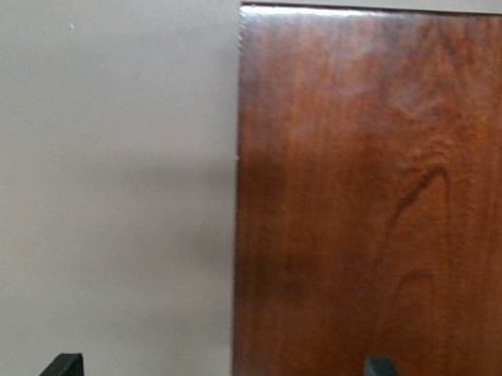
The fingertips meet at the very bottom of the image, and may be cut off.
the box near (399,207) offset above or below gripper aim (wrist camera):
28 mm up.
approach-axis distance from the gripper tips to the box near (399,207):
215 mm.
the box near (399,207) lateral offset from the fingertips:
123 mm to the right.
